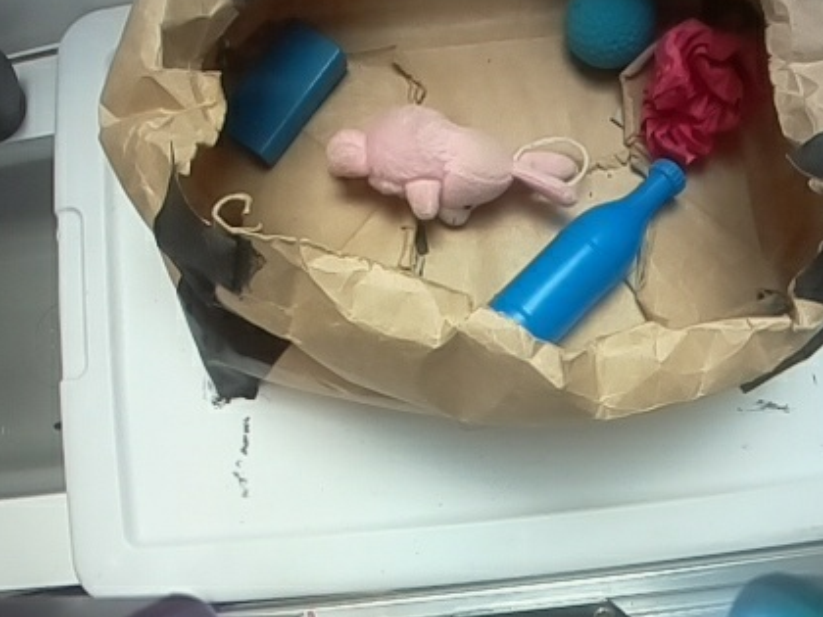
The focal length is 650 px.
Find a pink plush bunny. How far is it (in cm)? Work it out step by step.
Pixel: (414, 153)
Opposite edges: (436, 216), (467, 128)
Span in pixels = sqrt((467 - 436)^2 + (216 - 128)^2) = 93 px
Physical span: about 4.0 cm
Distance = focal length * physical span / span in pixels = 650 * 4.0 / 93 = 28.0 cm
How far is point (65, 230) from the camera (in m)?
0.32
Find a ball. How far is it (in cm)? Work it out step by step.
Pixel: (610, 24)
Opposite edges: (565, 21), (653, 21)
Span in pixels = 653 - 565 = 88 px
Physical span: about 3.9 cm
Distance = focal length * physical span / span in pixels = 650 * 3.9 / 88 = 28.8 cm
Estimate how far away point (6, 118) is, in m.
0.33
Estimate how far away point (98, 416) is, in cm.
30.8
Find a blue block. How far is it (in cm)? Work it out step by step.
Pixel: (279, 94)
Opposite edges: (239, 144), (324, 37)
Span in pixels = sqrt((324 - 239)^2 + (144 - 37)^2) = 137 px
Physical span: about 6.5 cm
Distance = focal length * physical span / span in pixels = 650 * 6.5 / 137 = 30.8 cm
